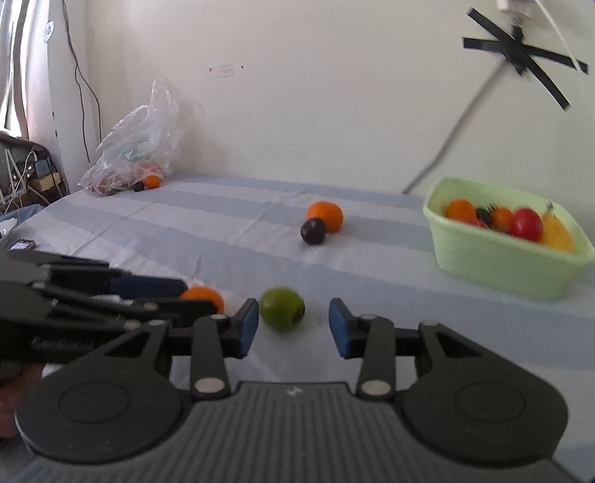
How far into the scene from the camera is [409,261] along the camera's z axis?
23.7 cm

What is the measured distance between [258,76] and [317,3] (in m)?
0.168

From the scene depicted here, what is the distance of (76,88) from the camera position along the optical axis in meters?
0.553

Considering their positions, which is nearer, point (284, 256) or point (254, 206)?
point (284, 256)

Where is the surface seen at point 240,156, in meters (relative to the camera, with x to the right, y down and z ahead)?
(-0.110, -0.166, 0.523)

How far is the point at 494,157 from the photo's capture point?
33.4 cm

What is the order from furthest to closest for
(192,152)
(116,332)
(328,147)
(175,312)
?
(192,152) → (328,147) → (175,312) → (116,332)

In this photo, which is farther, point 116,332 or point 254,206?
point 254,206

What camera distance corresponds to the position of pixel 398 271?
0.740ft

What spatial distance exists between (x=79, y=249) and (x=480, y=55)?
614mm

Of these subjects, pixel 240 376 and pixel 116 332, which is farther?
pixel 240 376

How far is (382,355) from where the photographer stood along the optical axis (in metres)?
0.070

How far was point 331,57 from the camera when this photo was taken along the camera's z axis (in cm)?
36.7

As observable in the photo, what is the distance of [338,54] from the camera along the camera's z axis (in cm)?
36.1

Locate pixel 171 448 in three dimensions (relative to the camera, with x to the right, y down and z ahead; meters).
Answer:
(-0.022, 0.037, 0.037)

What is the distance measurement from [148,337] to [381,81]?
1.394 ft

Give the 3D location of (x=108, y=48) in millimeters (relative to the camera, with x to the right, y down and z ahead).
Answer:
(-532, -548, 517)

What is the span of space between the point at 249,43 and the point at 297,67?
0.107 meters

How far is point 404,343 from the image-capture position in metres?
0.082

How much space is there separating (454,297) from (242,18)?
52.9cm

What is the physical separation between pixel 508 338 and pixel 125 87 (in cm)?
86.6

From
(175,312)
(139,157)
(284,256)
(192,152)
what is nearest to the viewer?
(175,312)

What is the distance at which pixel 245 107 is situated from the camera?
46.9cm
